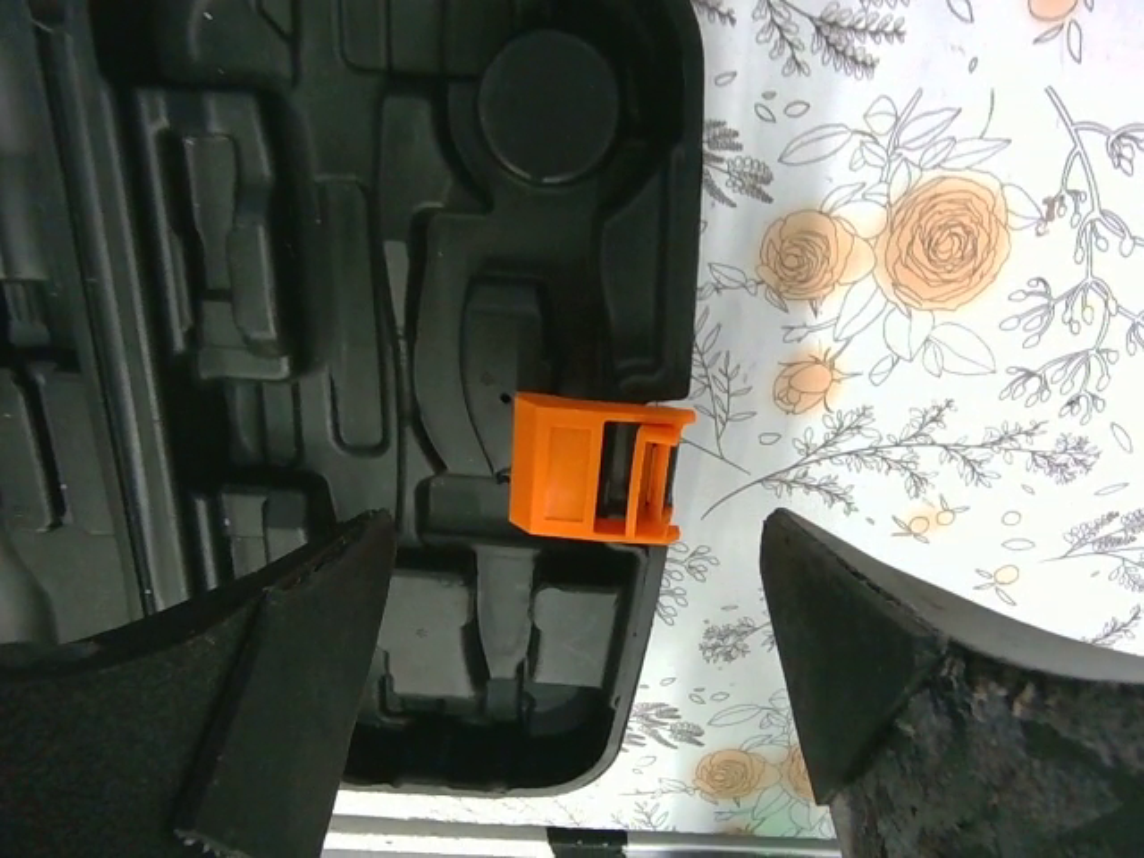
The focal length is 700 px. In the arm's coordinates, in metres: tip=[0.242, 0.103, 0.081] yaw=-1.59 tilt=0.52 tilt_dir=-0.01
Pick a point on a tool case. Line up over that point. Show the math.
Tool case: pixel (308, 231)
Going straight down, the gripper lands at: (577, 463)
Gap right in the image: about -0.071 m
Gap up in the image: about 0.057 m
Image right, in the arm's axes = (cos(yaw), sin(yaw)) = (cos(-1.59), sin(-1.59)) = (-0.019, -1.000)
Image up, in the arm's axes = (-sin(yaw), cos(yaw)) = (1.000, -0.019)
Move = gap right * image right + gap up * image up = -0.071 * (-0.019, -1.000) + 0.057 * (1.000, -0.019) = (0.058, 0.070) m
New position = tip + move = (0.242, 0.103) + (0.058, 0.070) = (0.300, 0.173) m
Distance to move = sqrt(0.058^2 + 0.070^2) = 0.091 m
Already lined up (within 0.02 m)? 0.091 >= 0.02, so no
